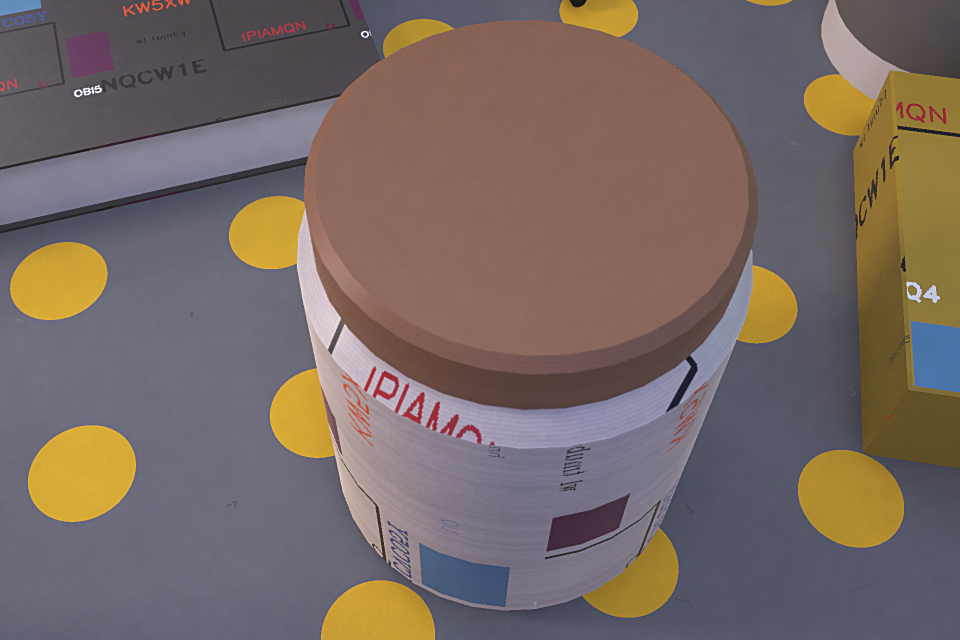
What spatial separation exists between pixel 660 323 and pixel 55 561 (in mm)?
162

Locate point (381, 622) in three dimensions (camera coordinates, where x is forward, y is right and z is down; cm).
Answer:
(24.7, -2.2, 6.8)

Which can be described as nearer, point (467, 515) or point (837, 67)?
point (467, 515)

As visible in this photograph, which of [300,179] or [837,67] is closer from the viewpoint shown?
[300,179]

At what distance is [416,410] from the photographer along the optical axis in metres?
0.177

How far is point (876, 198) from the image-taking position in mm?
292

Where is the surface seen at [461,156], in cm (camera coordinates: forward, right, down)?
(18.2, -0.3, -2.7)

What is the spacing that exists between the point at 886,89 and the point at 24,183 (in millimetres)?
232

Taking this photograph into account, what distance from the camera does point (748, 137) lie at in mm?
328

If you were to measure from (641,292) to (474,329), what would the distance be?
2.6cm

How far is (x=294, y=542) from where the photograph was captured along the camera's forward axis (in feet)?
0.843

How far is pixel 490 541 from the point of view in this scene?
0.688 ft

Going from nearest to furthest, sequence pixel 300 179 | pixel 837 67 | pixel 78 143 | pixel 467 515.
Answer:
pixel 467 515, pixel 78 143, pixel 300 179, pixel 837 67

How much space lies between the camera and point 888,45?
32.0cm

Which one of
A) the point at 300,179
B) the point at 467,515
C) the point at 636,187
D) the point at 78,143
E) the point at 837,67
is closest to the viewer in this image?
the point at 636,187

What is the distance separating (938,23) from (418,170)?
0.195 m

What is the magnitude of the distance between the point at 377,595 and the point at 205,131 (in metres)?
0.133

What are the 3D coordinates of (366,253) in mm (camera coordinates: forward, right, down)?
(171, -18, -10)

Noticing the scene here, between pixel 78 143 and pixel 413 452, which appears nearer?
pixel 413 452

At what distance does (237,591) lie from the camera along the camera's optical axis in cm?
25.0

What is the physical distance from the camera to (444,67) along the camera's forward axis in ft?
0.631

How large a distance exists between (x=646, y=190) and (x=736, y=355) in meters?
0.119

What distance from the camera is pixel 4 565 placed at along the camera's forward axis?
0.829ft
